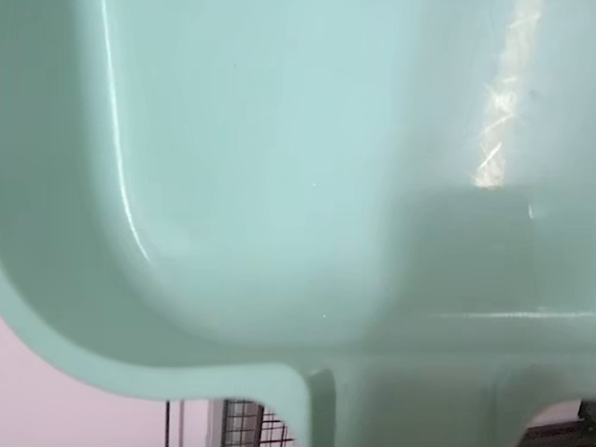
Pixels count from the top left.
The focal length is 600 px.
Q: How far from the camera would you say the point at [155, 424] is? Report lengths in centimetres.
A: The camera is 51.6 cm from the point at [155, 424].
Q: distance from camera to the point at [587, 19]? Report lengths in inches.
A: It's 4.1 in away.
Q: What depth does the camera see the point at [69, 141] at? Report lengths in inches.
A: It's roughly 4.9 in from the lens.
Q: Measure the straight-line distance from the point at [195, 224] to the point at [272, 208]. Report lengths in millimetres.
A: Around 16 mm, point to point.
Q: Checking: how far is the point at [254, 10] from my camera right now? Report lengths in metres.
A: Roughly 0.121 m from the viewpoint.
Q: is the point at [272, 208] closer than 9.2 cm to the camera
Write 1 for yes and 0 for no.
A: 0
